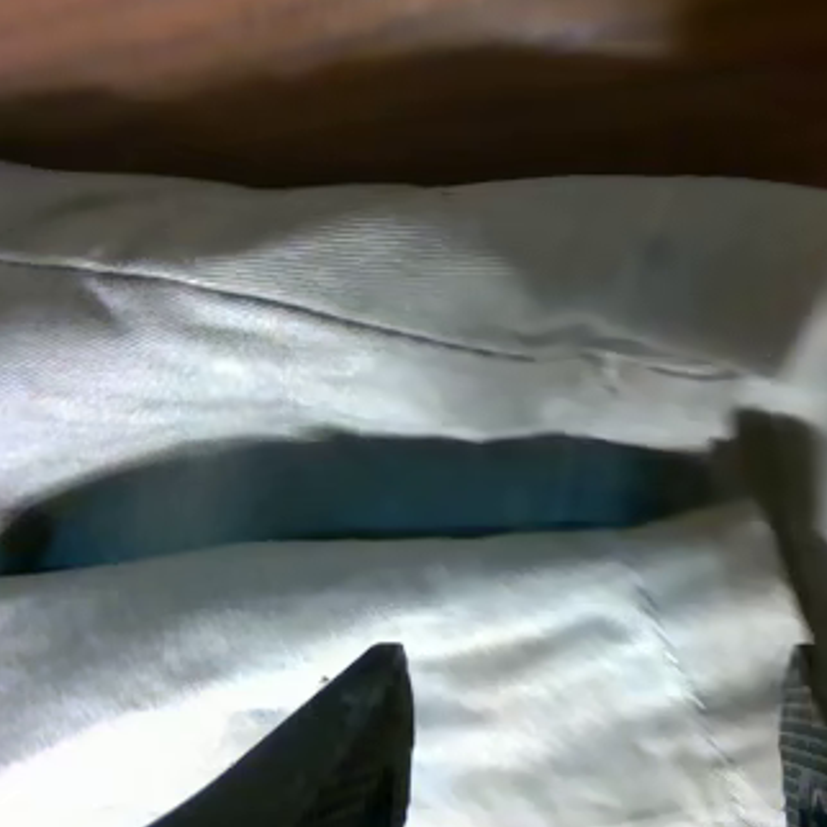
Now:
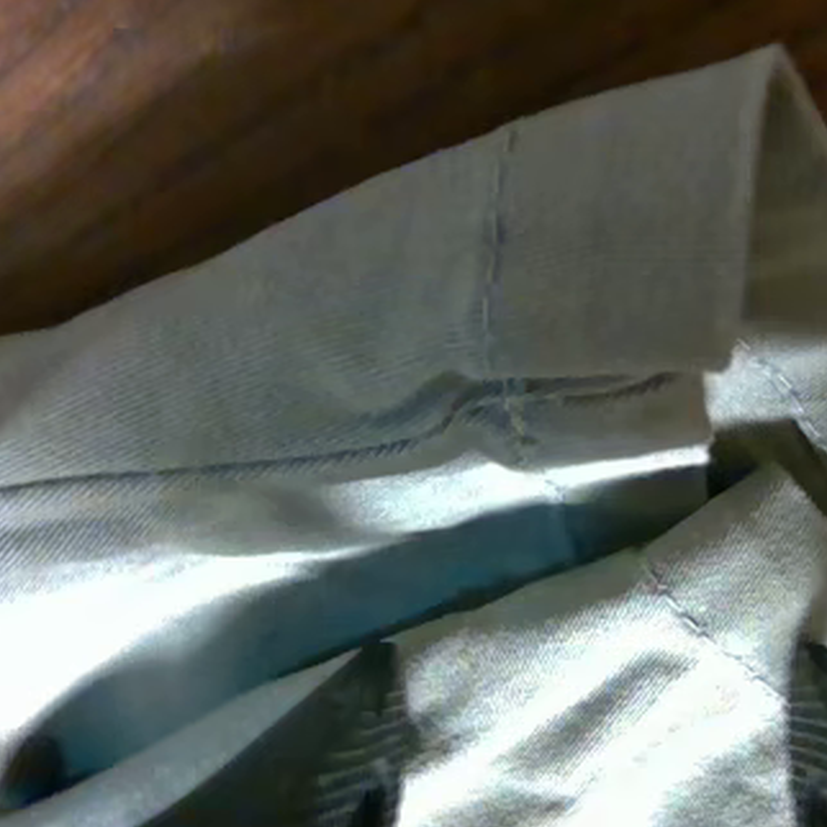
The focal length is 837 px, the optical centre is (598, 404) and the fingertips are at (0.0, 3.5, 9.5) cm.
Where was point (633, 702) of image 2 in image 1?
[570, 652]
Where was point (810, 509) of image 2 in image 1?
[770, 542]
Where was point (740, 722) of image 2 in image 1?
[648, 694]
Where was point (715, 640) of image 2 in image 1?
[658, 622]
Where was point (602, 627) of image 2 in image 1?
[572, 580]
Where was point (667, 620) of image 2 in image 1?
[627, 591]
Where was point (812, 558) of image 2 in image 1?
[759, 583]
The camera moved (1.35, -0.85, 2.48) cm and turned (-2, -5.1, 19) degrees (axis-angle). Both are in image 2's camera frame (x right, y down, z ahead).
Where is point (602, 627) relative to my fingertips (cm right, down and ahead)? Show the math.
Same point in image 1: (572, 580)
Lens distortion: small
Without the rotation = (572, 580) rotated by (2, 5.1, -19) degrees = (699, 538)
Parallax in x = 699 - 602 = 97 px
Pixels from centre = 699 - 598 = 101 px
Depth = (focal length * move right - pixels from centre * move ahead) / parallax = (837 * 1.35 - 101 * 2.48) / 97 = (1129.95 - 250.48) / 97 = 879.47 / 97 = 9.1 cm
Right of the camera = (x - centre x) * depth / focal length = (602 - 598) * 9.1 / 837 = 0.0 cm
Down from the camera = (y - centre y) * depth / focal length = (627 - 404) * 9.1 / 837 = 2.4 cm
From the fingertips = (right, down, depth) - fingertips = (0.0, 2.4, 9.1) - (0.0, 3.5, 9.5) = (0.0, -1.1, -0.4) cm
Is that point where the fingertips would close? maybe
